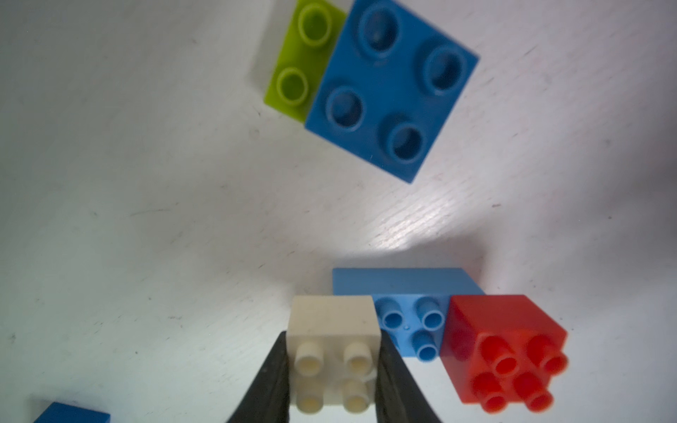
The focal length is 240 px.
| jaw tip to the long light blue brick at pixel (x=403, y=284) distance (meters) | 0.04 |
